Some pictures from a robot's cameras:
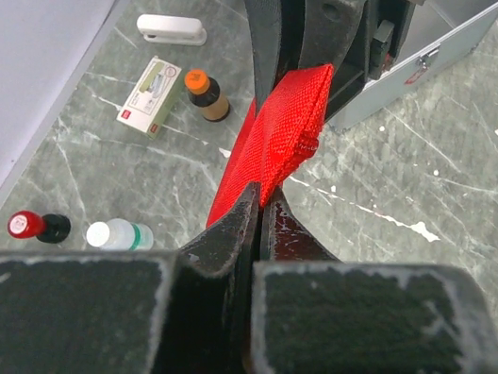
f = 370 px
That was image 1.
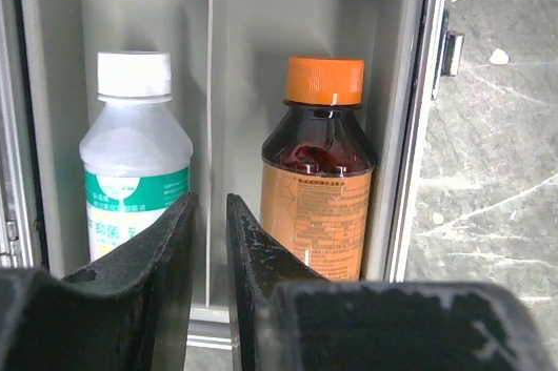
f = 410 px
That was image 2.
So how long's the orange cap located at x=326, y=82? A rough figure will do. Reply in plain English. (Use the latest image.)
About 26 mm.
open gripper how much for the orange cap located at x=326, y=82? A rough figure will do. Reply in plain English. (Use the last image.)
Probably around 16 mm.
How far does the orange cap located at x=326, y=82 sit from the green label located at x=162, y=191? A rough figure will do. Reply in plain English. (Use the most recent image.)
I'd say 74 mm.
